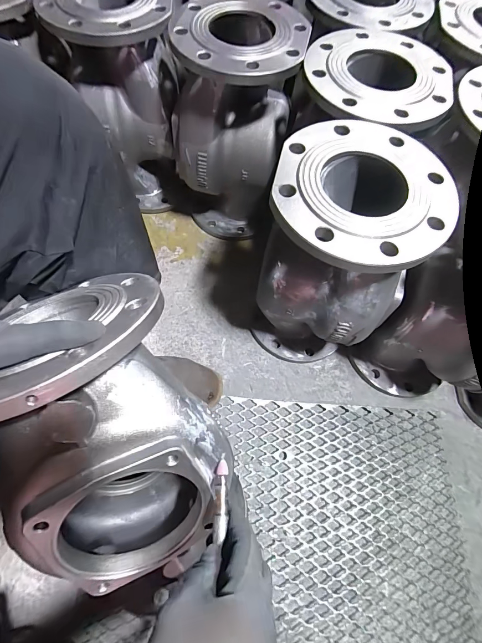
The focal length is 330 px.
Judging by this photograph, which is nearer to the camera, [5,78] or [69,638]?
[5,78]

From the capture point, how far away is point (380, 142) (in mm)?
399

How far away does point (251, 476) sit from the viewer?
0.58m

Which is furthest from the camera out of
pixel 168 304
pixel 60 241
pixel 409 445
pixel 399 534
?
pixel 168 304

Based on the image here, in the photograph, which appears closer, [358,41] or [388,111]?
[388,111]

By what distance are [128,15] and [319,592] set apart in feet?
3.06

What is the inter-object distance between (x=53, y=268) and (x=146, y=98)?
17.06 inches

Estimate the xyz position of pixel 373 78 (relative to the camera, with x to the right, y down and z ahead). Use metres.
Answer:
(0.183, -0.336, 0.452)

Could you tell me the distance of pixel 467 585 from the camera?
524 mm

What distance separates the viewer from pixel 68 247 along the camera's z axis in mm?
318

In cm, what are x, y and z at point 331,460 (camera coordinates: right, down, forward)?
(16.2, 25.1, 58.6)

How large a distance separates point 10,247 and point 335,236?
318mm

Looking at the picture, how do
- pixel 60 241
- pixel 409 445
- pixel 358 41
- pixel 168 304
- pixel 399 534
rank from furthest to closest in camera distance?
pixel 168 304, pixel 409 445, pixel 399 534, pixel 358 41, pixel 60 241

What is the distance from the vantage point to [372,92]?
16.77 inches

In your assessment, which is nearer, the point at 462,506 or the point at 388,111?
the point at 388,111

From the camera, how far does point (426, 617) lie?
1.669ft

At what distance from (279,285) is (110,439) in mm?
295

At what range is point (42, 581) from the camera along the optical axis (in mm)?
511

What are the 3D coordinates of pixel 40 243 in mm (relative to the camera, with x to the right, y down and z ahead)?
(-195, -76, 317)

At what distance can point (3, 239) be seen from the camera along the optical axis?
298 mm

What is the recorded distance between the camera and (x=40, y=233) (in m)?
0.31

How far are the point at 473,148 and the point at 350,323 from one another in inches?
11.87

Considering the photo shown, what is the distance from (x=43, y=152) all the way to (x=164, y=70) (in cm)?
42.7
